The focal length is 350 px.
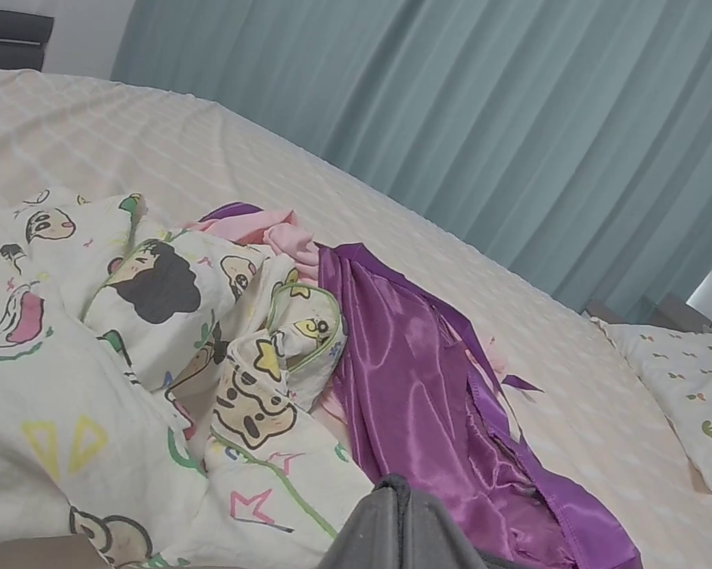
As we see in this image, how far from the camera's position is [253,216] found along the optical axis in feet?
1.071

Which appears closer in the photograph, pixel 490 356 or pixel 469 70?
pixel 490 356

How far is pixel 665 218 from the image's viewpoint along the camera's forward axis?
3.551ft

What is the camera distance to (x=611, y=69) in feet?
3.300

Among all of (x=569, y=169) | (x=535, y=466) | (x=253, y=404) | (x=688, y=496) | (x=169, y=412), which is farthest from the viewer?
(x=569, y=169)

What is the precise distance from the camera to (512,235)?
1315 mm

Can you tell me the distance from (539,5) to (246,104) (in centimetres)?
123.6

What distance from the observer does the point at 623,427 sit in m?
0.417

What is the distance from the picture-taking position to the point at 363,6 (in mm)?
1195

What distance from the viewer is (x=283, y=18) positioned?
1.290 metres

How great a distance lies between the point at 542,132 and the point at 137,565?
149.2 cm

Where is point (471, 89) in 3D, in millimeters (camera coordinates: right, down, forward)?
(424, -754, 1226)

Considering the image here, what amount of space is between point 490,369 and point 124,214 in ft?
1.015

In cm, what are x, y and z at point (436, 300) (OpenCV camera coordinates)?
(7.5, 1.5, 32.8)

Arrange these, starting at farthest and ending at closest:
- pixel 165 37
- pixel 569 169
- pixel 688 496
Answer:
1. pixel 165 37
2. pixel 569 169
3. pixel 688 496

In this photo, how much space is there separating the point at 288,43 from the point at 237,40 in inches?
10.16

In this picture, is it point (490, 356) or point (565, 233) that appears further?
point (565, 233)

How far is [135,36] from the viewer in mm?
1564

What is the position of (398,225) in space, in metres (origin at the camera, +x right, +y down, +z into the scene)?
(0.098, -0.138, 0.821)

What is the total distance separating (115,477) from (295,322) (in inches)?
5.50

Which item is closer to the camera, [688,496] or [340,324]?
[340,324]

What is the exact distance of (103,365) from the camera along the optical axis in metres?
0.105

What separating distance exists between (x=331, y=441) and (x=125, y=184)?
0.398 meters
